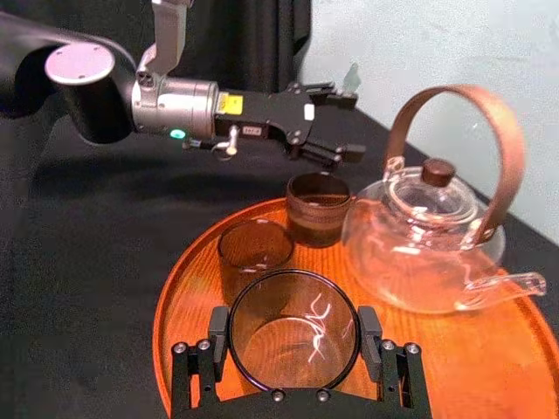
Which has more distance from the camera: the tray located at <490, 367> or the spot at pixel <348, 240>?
The spot at pixel <348, 240>.
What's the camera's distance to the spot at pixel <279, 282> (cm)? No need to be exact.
20 cm.
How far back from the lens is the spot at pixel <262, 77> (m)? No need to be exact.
1.03 m.
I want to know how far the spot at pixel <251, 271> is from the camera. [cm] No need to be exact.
27 cm.
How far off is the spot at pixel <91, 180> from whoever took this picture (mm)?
494 mm.
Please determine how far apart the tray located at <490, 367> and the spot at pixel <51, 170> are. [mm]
598 mm.
